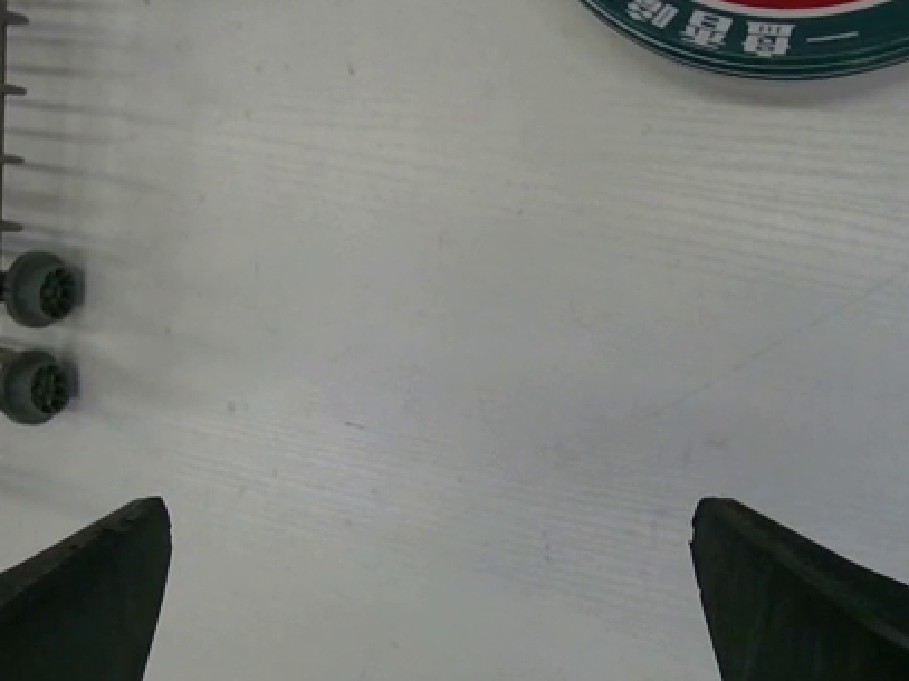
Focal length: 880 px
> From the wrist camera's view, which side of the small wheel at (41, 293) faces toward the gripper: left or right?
Right.
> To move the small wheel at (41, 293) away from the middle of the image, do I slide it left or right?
Left.
